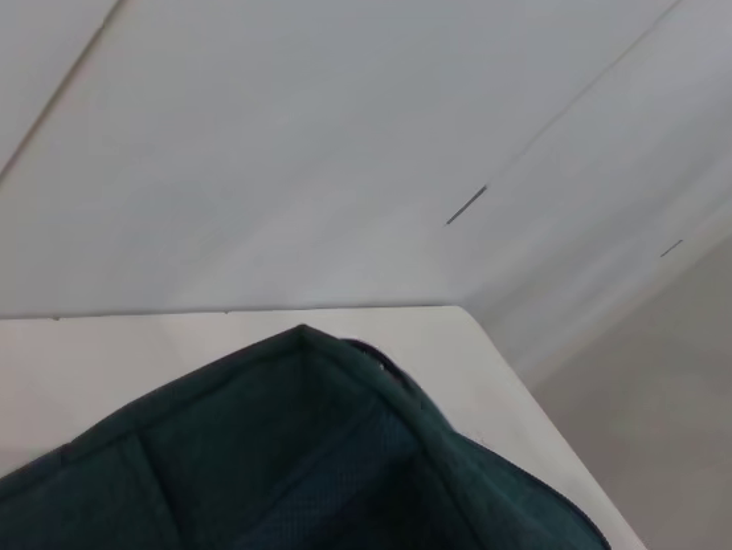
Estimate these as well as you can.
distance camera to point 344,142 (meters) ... 0.44
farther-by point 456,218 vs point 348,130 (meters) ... 0.20
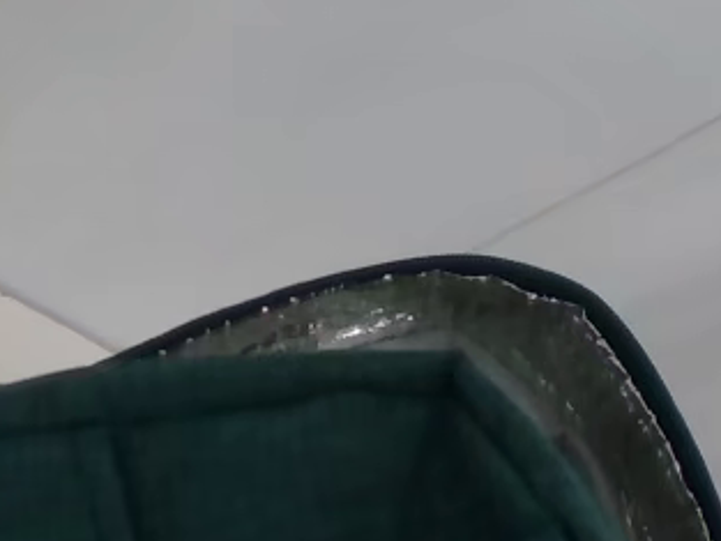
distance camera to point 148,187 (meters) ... 0.52
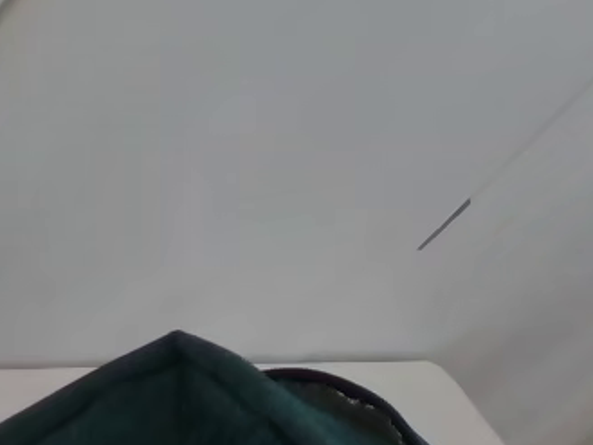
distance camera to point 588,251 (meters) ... 0.88
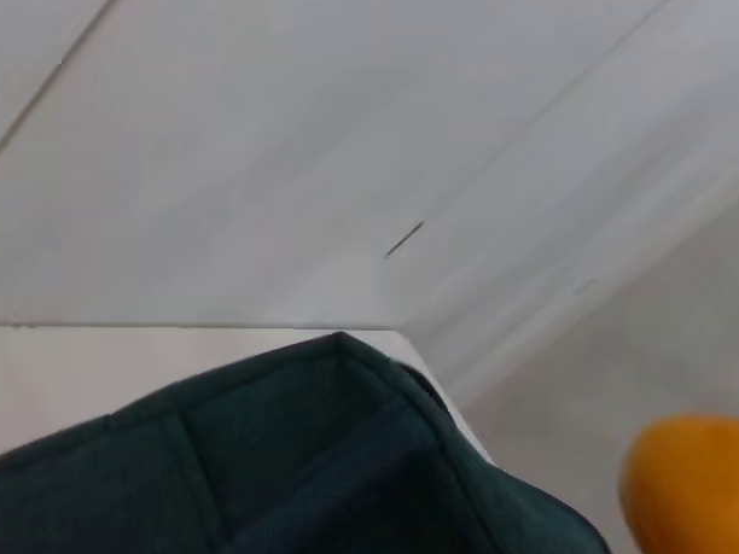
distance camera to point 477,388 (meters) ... 1.64
